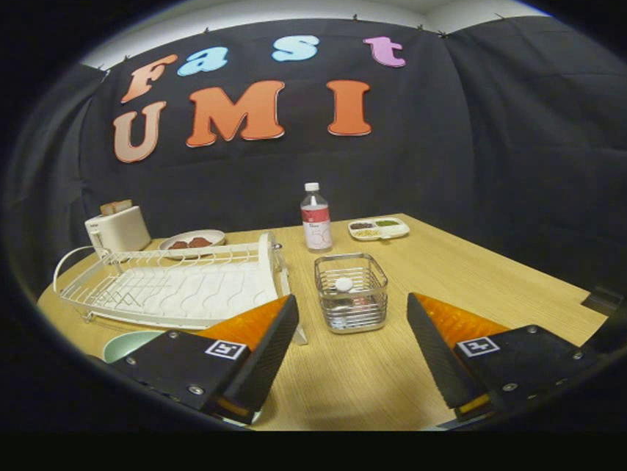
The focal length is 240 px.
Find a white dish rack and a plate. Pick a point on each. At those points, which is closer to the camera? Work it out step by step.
White dish rack: pixel (183, 288), depth ≈ 35.1 cm
Plate: pixel (385, 227), depth ≈ 66.1 cm
Depths: 35.1 < 66.1
Closer to the camera: white dish rack
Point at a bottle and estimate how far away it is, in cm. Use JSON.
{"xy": [313, 207], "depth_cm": 52.4}
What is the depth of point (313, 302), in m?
0.337
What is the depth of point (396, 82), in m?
0.764
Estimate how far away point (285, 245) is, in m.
0.602
